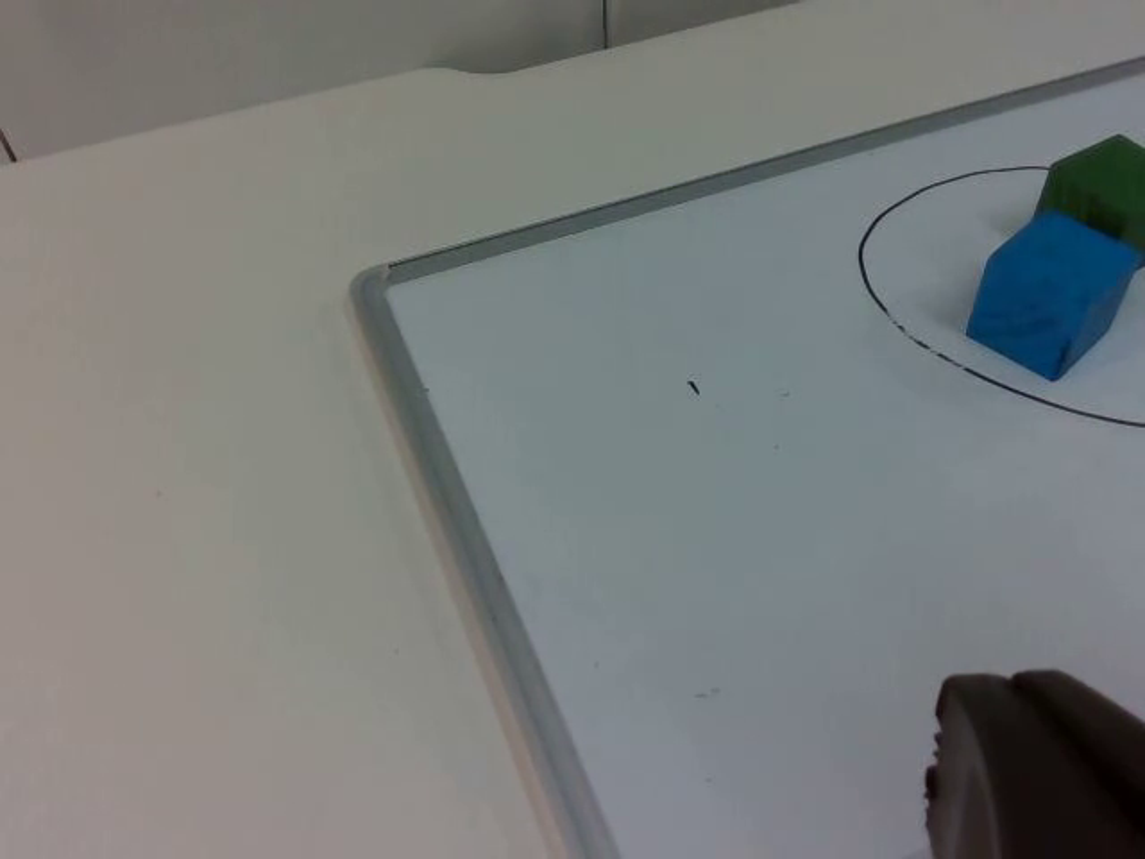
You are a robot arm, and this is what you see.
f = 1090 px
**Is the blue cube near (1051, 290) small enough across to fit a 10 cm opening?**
yes

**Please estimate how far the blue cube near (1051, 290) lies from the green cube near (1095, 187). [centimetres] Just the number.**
8.0

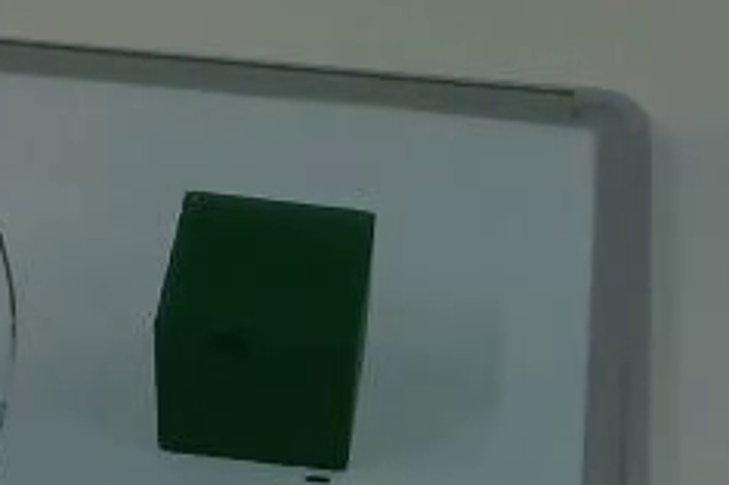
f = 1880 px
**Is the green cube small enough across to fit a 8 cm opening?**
yes

